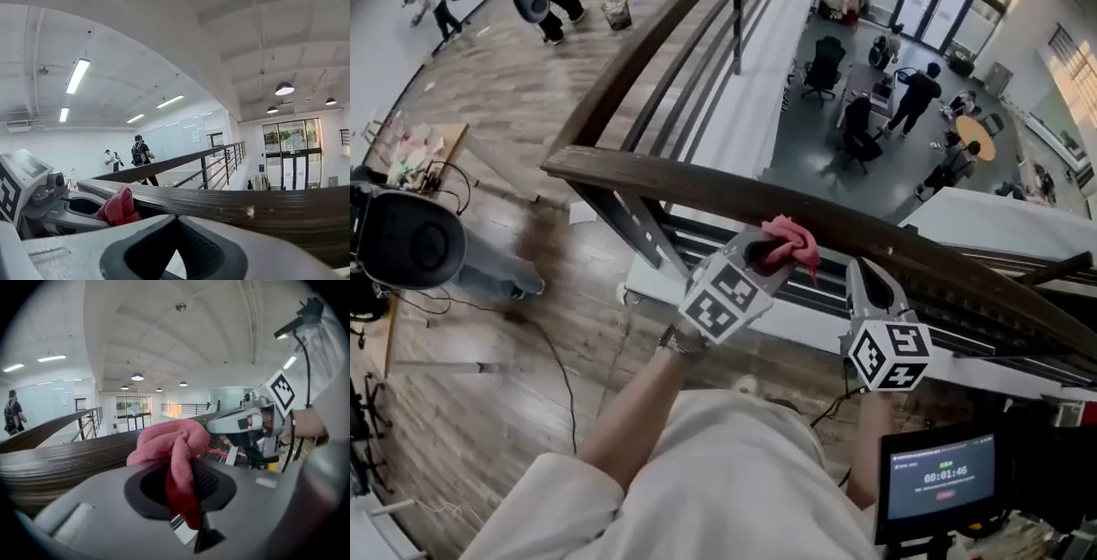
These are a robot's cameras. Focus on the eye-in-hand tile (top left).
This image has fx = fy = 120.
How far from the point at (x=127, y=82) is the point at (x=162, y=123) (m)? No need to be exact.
2.7 metres.

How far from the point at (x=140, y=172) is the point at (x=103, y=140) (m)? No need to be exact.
6.1 metres.

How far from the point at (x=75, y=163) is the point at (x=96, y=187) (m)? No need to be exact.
6.1 metres.

